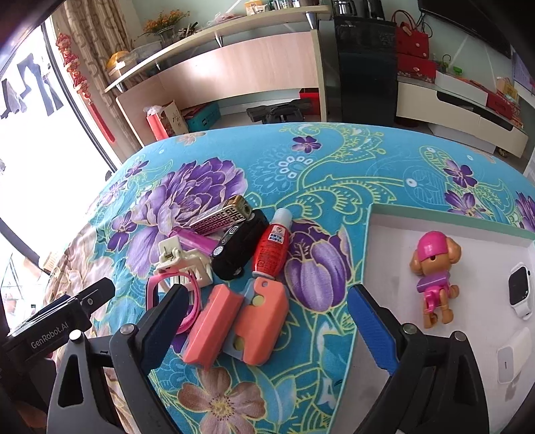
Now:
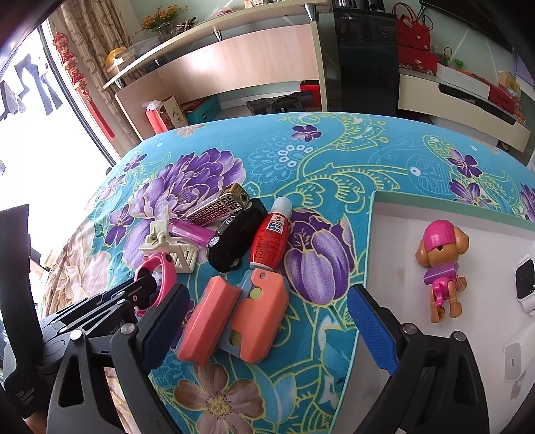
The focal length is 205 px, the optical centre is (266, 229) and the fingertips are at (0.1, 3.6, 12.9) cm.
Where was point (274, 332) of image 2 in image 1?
[275, 337]
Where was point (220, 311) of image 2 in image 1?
[224, 318]
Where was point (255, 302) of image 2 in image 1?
[257, 309]
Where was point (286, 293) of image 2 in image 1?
[286, 300]
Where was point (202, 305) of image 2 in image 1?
[207, 312]
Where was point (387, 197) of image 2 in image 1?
[383, 208]
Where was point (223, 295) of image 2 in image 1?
[227, 302]
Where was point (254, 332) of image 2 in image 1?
[256, 337]
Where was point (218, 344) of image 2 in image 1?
[222, 348]
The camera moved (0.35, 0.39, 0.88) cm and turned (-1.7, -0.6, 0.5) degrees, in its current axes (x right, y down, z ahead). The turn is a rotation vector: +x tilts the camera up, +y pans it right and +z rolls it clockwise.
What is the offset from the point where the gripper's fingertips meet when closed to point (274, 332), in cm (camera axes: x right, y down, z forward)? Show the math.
Same point in image 1: (275, 337)
Lens distortion: too large to triangulate
Depth by eye: about 13.1 cm
Right of the camera: about 0.5 cm
Down from the camera: about 7.2 cm
From the fingertips = (right, down, depth) - fingertips = (0.5, 7.2, 13.1) - (0.1, 3.6, 12.9) = (0.4, 3.6, 0.2) cm
Between the fingers? no
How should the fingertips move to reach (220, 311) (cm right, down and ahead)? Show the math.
Same point in image 1: (224, 318)
Lens distortion: small
With the camera's turn undone = (224, 318) rotated by (1.7, 0.6, -0.5) degrees = (227, 311)
Disparity in x = 227 - 220 = 7 px, too small to triangulate
Depth by eye: about 13.0 cm
Right of the camera: about -3.1 cm
Down from the camera: about 5.6 cm
From the fingertips = (right, down, depth) - fingertips = (-3.1, 5.6, 13.0) - (0.1, 3.6, 12.9) = (-3.2, 2.0, 0.1) cm
Between the fingers? no
